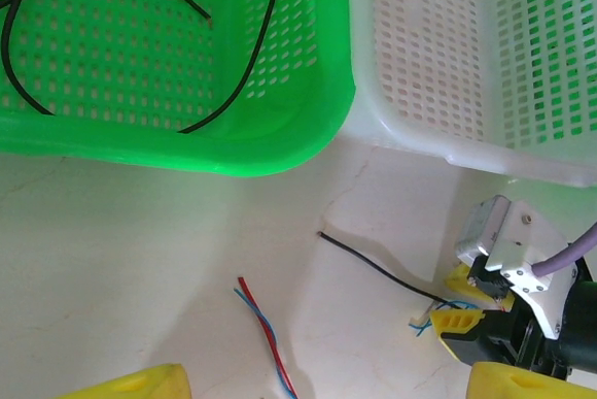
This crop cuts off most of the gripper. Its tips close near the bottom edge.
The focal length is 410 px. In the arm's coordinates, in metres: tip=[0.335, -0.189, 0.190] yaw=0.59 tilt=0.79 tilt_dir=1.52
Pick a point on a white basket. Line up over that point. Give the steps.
White basket: at (498, 79)
Going straight down, the gripper lands at: (178, 332)
Gap right in the image ~ 0.283 m
Gap up in the image ~ 0.227 m
Image right, in the arm's axes = (cos(yaw), sin(yaw)) = (cos(0.59), sin(0.59)) = (0.831, 0.556)
Image up, in the arm's axes = (-sin(yaw), cos(yaw)) = (-0.556, 0.831)
Move = gap right * image right + gap up * image up = 0.283 * (0.831, 0.556) + 0.227 * (-0.556, 0.831) = (0.109, 0.346) m
Target = tip + move = (0.335, -0.189) + (0.109, 0.346) = (0.444, 0.157) m
Distance to move = sqrt(0.109**2 + 0.346**2) = 0.363 m
Lined up before the move (within 0.02 m)? 0.363 >= 0.02, so no
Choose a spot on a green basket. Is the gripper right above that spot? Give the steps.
Green basket: at (126, 63)
Going straight down, the gripper lands at: (178, 332)
Gap right in the image ~ -0.039 m
Gap up in the image ~ 0.158 m
Image right, in the arm's axes = (cos(yaw), sin(yaw)) = (cos(0.59), sin(0.59)) = (0.831, 0.556)
Image up, in the arm's axes = (-sin(yaw), cos(yaw)) = (-0.556, 0.831)
Move = gap right * image right + gap up * image up = -0.039 * (0.831, 0.556) + 0.158 * (-0.556, 0.831) = (-0.120, 0.110) m
Target = tip + move = (0.335, -0.189) + (-0.120, 0.110) = (0.215, -0.079) m
Distance to move = sqrt((-0.120)**2 + 0.110**2) = 0.163 m
Lined up (within 0.02 m)? 0.163 >= 0.02, so no
